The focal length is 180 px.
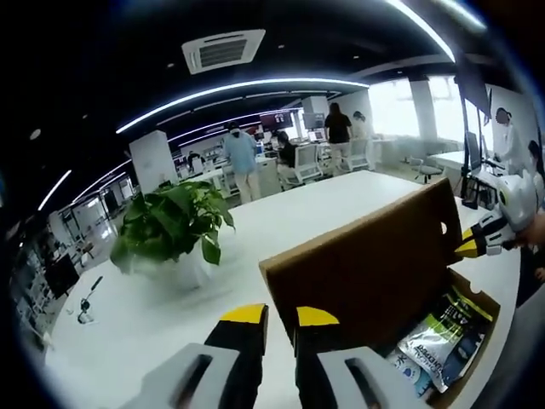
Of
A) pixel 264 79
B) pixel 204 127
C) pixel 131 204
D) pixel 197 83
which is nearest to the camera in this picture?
pixel 131 204

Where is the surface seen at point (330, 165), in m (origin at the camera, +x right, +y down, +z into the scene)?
(0.932, -1.068, 3.160)

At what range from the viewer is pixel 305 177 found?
8.456 feet

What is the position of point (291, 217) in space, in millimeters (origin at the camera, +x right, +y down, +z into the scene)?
(43, -20, 730)

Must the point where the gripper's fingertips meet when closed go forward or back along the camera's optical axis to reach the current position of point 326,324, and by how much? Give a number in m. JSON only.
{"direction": "back", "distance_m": 0.044}

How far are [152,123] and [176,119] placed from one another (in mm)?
816

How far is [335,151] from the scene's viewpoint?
296.9 cm

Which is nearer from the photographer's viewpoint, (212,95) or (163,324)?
(163,324)

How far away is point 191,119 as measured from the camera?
452.2cm

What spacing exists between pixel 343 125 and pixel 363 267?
3.230m

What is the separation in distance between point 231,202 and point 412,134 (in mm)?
4560

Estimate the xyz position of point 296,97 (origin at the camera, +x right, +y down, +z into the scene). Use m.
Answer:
(0.533, -4.255, 5.016)

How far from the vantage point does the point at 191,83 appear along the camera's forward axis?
7.777 ft

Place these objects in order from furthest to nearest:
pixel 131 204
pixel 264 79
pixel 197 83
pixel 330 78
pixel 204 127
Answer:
1. pixel 204 127
2. pixel 330 78
3. pixel 264 79
4. pixel 197 83
5. pixel 131 204

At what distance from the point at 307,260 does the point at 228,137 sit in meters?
2.691

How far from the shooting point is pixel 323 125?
333.3 cm

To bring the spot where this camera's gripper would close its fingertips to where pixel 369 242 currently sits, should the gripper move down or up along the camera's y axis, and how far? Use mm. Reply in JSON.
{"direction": "up", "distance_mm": 35}

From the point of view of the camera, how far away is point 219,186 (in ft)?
10.444

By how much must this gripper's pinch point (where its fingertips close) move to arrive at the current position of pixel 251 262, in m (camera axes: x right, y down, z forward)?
(-0.085, 0.066, 0.397)

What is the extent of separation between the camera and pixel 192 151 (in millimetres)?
5144

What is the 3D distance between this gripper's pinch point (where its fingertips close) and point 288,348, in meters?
0.222

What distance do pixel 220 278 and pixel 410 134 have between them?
496.6 cm

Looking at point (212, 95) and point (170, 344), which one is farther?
point (212, 95)

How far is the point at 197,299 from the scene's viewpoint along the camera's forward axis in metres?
0.411

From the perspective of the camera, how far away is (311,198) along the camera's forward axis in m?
0.870

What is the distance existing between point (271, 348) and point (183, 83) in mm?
3975

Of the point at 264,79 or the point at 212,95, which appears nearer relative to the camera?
the point at 264,79
